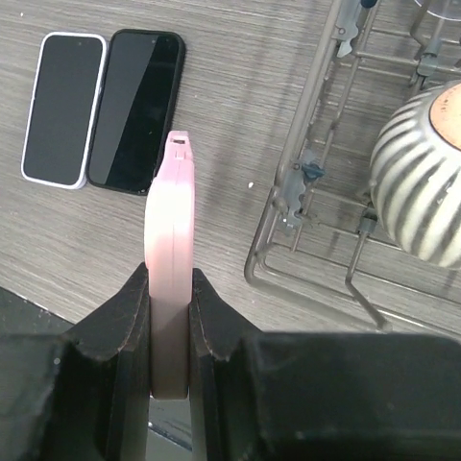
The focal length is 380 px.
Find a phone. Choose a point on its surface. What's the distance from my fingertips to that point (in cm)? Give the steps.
Where the fingertips would meet: pixel (170, 275), depth ≈ 14.9 cm
Phone: pixel (72, 58), depth ≈ 36.4 cm
Forward = object depth - fingertip depth = 36.4 - 14.9 = 21.5 cm
Right of the fingertips ≈ -9.9 cm
Down from the fingertips ≈ -18.6 cm
Distance = √(forward² + right² + down²) = √(21.5² + (-9.9)² + (-18.6)²) = 30.1 cm
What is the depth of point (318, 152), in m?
0.310
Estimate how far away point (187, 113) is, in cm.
34.2
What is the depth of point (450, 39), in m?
0.255
